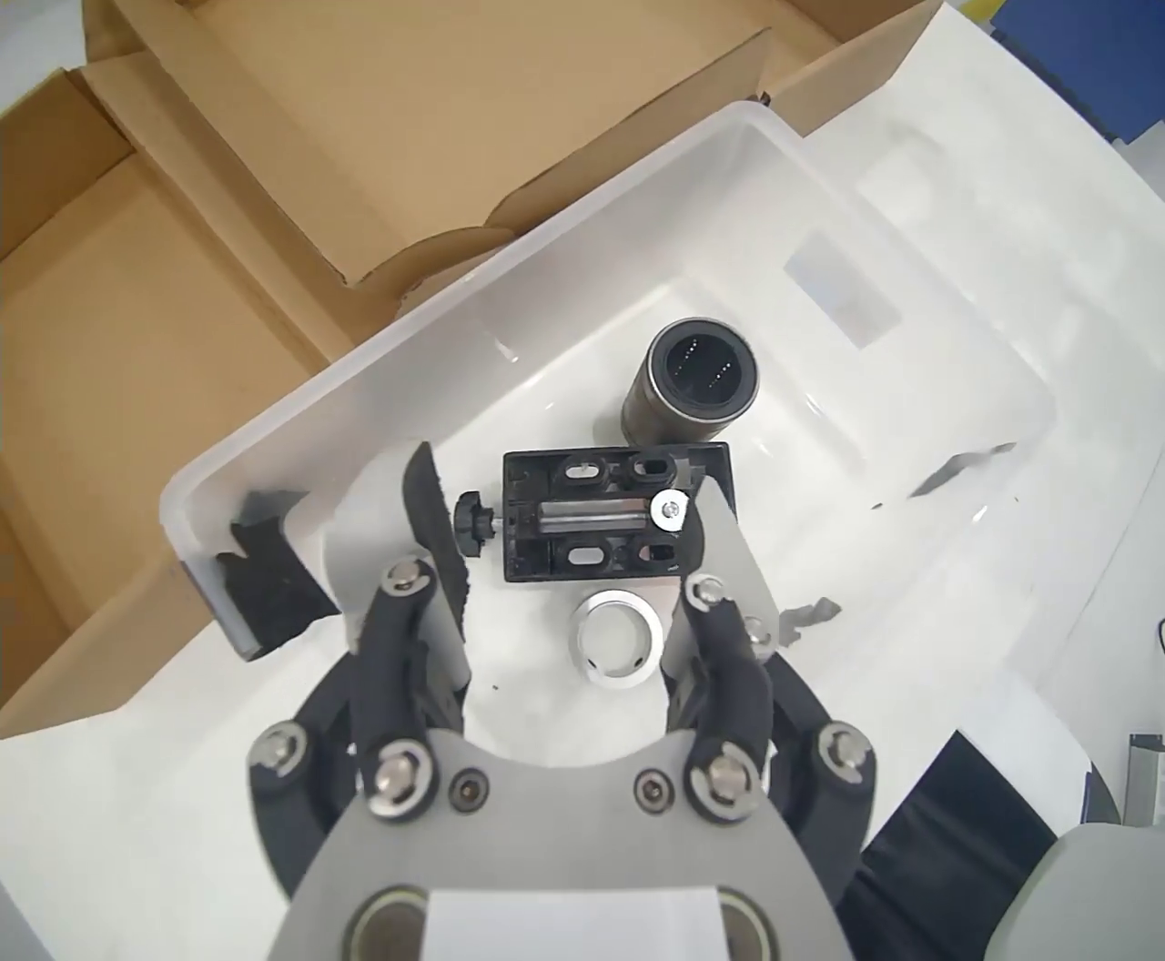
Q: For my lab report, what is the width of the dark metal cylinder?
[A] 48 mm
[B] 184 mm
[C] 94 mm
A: [A] 48 mm
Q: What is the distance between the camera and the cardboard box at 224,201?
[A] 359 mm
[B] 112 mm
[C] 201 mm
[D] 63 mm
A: [C] 201 mm
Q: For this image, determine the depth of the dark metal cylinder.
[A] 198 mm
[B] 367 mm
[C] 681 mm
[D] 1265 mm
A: [A] 198 mm
